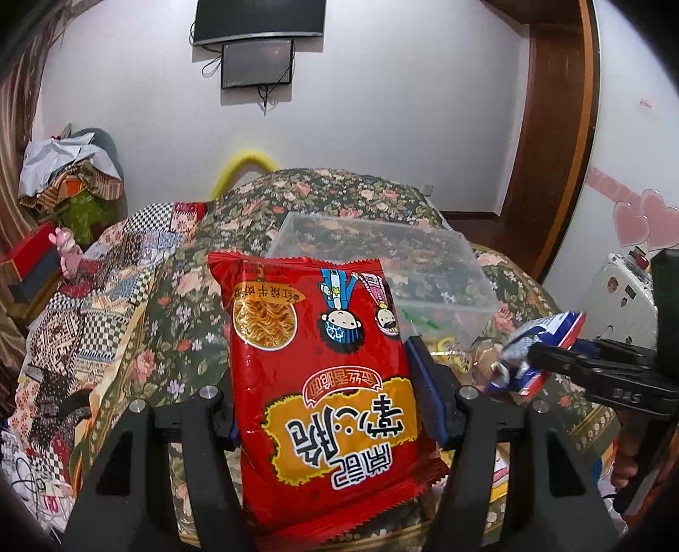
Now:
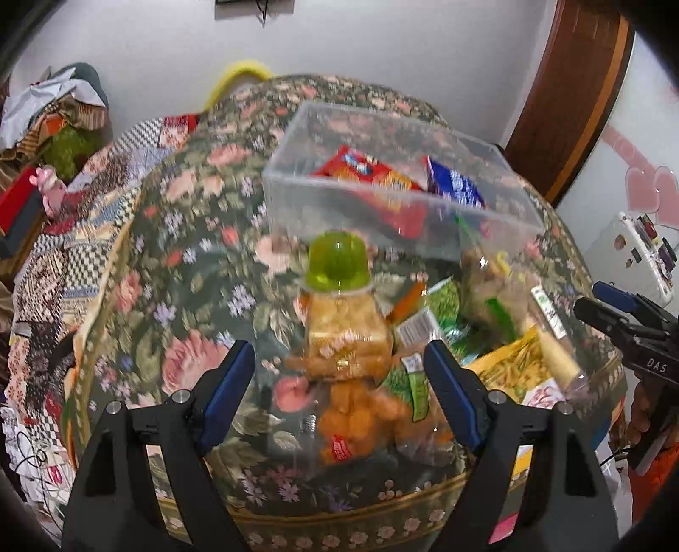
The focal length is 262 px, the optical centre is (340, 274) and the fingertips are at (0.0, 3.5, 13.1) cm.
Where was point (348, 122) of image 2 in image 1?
[338, 219]
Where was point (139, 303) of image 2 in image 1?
[154, 377]
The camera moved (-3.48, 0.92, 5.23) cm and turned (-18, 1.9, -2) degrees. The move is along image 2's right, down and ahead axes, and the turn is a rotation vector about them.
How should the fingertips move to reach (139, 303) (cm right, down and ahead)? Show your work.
In image 1: (154, 377)
Lens distortion: too large to triangulate
Depth by eye ≈ 21.3 cm
Right of the camera ≈ -21.0 cm
Down from the camera ≈ 3.0 cm
Offset = (right, down, depth) − fingertips = (-21.0, 3.0, 21.3) − (0.0, 3.5, 13.1) = (-21.0, -0.5, 8.2) cm
Between the fingers? no
